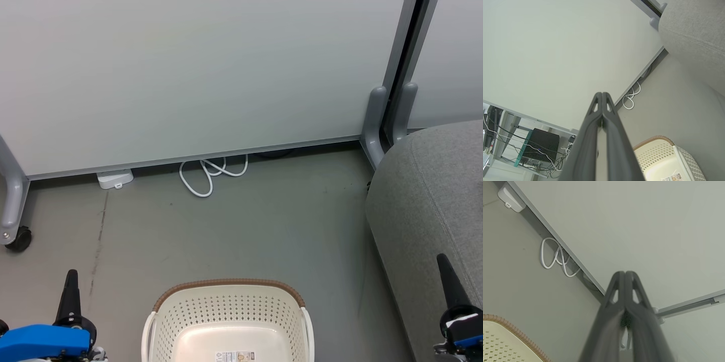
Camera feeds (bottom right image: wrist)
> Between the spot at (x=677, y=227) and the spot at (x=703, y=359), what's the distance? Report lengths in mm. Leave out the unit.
810
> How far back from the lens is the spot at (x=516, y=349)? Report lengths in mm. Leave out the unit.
448
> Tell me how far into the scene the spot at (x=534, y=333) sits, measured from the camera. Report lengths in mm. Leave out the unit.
641
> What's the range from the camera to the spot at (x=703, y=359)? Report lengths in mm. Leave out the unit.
1052
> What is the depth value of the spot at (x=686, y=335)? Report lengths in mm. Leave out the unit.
978
